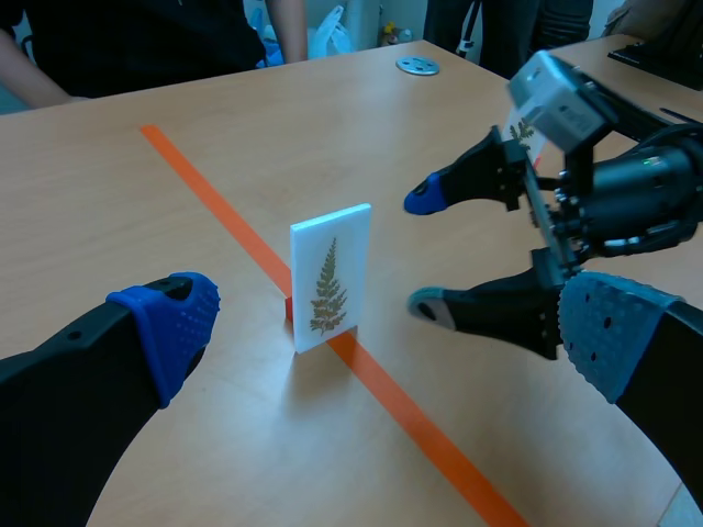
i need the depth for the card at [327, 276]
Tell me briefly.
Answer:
Roughly 28.4 centimeters.
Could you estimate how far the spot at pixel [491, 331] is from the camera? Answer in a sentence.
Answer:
It's 24.3 centimeters away.
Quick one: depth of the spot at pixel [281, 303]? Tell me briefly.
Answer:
Approximately 33.8 centimeters.
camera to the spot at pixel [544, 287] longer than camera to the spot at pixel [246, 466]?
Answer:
No.
